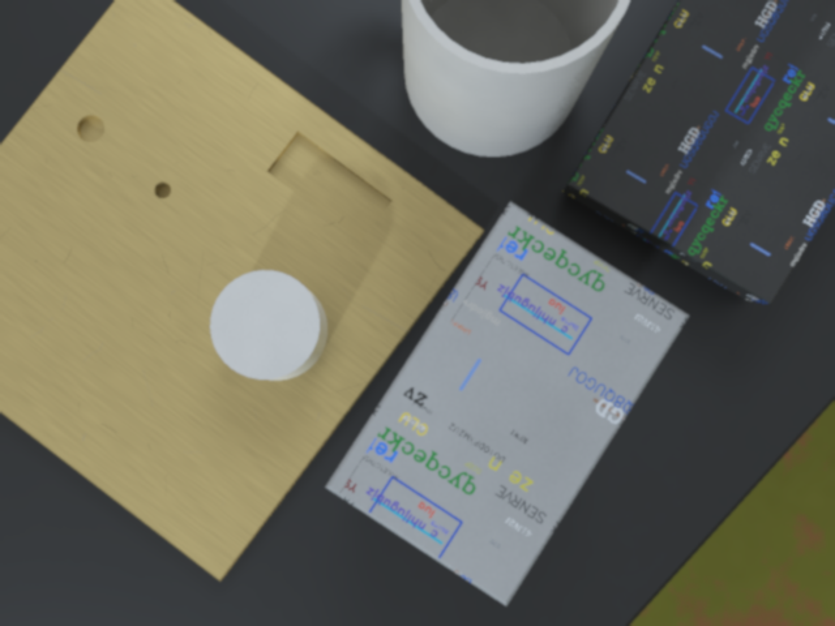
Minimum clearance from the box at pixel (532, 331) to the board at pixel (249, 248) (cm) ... 0.7
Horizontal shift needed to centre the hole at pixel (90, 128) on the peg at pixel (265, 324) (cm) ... 11.0
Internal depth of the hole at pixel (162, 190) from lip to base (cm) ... 0.7
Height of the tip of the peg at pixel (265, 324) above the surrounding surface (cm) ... 3.2
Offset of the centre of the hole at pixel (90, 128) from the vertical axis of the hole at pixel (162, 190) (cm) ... 3.8
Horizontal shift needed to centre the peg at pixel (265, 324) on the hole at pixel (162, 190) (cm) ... 7.2
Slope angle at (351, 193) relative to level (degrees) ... 0
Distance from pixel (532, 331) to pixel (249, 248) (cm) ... 17.9
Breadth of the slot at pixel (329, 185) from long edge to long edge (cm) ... 2.0
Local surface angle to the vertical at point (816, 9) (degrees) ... 82
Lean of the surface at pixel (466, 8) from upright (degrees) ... 90
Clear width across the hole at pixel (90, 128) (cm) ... 1.1
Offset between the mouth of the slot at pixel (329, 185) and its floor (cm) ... 0.4
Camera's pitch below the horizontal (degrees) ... 86
